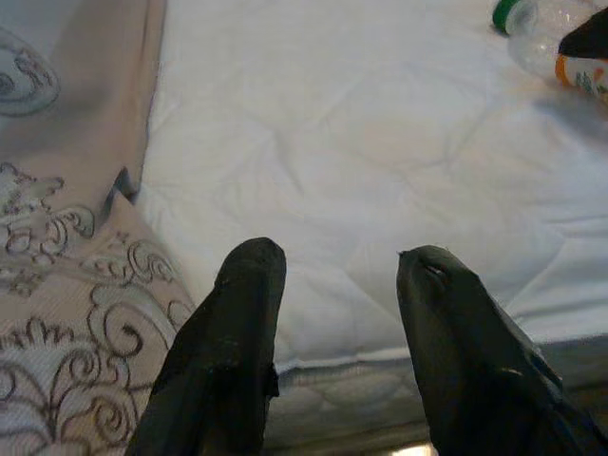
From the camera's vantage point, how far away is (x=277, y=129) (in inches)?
13.61

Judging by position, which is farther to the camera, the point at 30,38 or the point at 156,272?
the point at 30,38

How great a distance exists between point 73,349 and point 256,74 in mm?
316

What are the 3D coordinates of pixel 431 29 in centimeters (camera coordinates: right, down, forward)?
(12.2, -19.2, 37.5)

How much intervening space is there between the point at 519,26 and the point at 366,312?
0.286 m

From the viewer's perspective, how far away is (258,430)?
7.1 centimetres

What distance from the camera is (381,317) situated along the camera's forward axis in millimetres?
274

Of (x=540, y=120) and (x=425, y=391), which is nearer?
(x=425, y=391)

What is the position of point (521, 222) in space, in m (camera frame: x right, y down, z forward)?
(0.150, -0.003, 0.270)

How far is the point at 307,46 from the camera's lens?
1.324ft

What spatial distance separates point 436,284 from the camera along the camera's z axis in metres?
0.078

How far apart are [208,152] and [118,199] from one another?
0.089m

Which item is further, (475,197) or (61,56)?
(61,56)

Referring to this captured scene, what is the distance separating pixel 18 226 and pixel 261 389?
0.768 ft

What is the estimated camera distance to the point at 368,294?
272 millimetres

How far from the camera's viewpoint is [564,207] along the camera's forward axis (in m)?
0.268

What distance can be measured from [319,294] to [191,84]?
27.4 centimetres

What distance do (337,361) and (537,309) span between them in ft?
0.475

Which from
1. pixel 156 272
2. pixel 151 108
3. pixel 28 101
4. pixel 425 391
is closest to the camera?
pixel 425 391

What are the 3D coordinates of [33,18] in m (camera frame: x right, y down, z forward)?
(-0.234, -0.179, 0.330)

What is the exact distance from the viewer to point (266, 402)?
78 mm

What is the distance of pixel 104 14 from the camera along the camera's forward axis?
423mm

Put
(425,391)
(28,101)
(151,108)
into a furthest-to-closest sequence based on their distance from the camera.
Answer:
(151,108)
(28,101)
(425,391)
